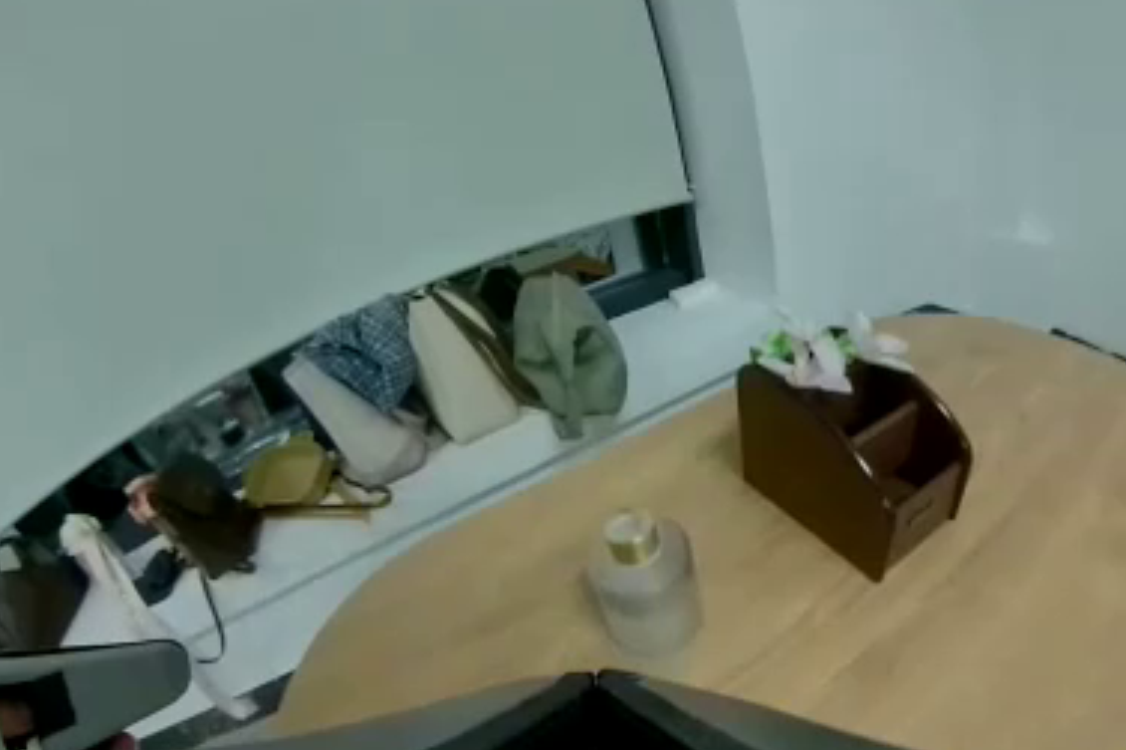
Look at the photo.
Please determine how far apart the wide pale roller blind at (246, 126) and the small container at (643, 581) are. 885 mm
How wide is the small container at (643, 581), so I know how far to open the claw? 59 mm
Which one is closer up, the small container at (643, 581) or the wide pale roller blind? the small container
